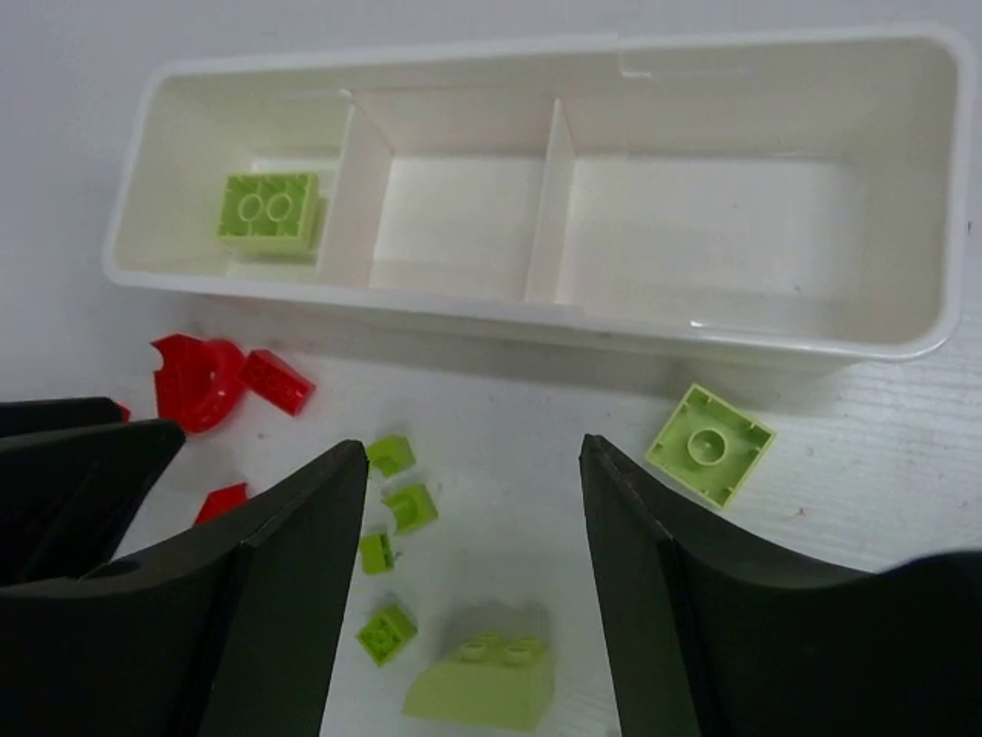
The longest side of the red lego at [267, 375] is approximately 32 mm.
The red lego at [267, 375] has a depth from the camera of 270 mm.
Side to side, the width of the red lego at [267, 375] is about 19 mm.
